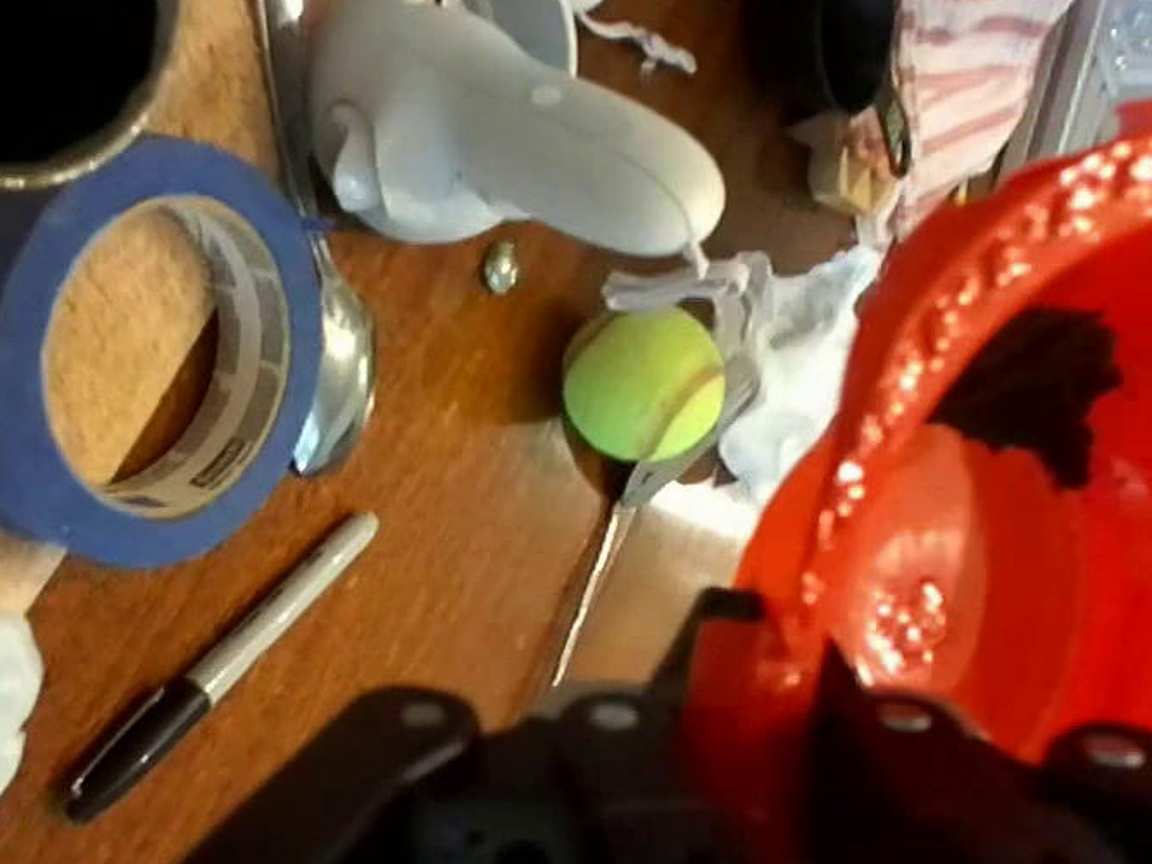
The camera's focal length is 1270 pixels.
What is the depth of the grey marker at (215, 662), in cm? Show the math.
Physical span: about 13.2 cm
Opposite edges: (64, 814), (364, 514)
Apparent span = sqrt((364 - 64)^2 + (814 - 514)^2) = 424 px
Depth = focal length * physical span / apparent span = 1270 * 13.2 / 424 = 39.5 cm
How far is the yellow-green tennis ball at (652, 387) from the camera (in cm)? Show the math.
Physical span: about 6.4 cm
Opposite edges: (561, 387), (725, 387)
Apparent span = 725 - 561 = 164 px
Depth = focal length * physical span / apparent span = 1270 * 6.4 / 164 = 49.6 cm
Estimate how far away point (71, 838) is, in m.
0.359
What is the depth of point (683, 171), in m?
0.315
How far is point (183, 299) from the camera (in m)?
0.340
